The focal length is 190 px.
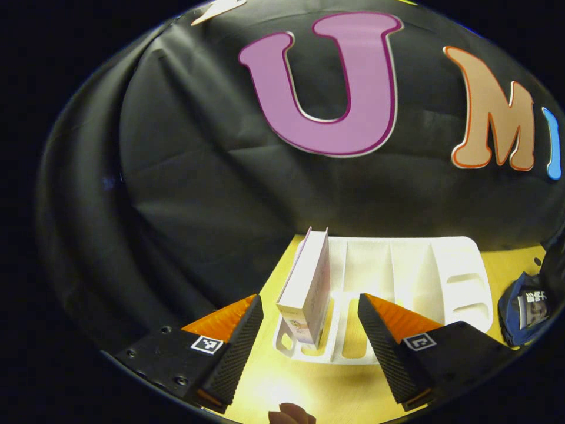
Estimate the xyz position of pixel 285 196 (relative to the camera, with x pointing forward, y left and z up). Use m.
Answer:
(0.421, -0.007, 0.040)

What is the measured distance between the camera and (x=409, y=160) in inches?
10.44

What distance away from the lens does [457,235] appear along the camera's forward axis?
305 millimetres

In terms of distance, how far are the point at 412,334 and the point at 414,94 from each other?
34.7cm

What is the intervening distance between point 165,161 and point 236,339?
17.86 inches

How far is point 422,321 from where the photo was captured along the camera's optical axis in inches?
2.76

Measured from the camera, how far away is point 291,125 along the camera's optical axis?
30.4 centimetres

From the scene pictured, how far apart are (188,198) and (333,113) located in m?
0.394

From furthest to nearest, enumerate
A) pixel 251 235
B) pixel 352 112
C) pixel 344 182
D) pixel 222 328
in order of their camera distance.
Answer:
pixel 251 235
pixel 344 182
pixel 352 112
pixel 222 328

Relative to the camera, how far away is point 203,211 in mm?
467

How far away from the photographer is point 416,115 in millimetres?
210

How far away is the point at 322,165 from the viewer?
34.2 centimetres

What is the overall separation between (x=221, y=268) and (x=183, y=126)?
481 mm

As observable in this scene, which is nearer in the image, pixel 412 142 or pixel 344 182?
pixel 412 142

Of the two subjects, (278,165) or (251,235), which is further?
(251,235)

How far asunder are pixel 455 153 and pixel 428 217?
172 mm

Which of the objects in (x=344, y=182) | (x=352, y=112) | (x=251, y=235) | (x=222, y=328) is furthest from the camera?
(x=251, y=235)

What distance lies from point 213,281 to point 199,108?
588 mm

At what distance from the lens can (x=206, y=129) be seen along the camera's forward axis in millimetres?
356

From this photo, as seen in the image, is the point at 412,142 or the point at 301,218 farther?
the point at 301,218

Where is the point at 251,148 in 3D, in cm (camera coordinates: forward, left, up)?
(36.8, 6.7, 14.9)

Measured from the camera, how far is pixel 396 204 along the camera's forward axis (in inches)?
13.01

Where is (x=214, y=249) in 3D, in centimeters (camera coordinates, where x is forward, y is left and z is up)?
(53.3, 20.7, -12.5)
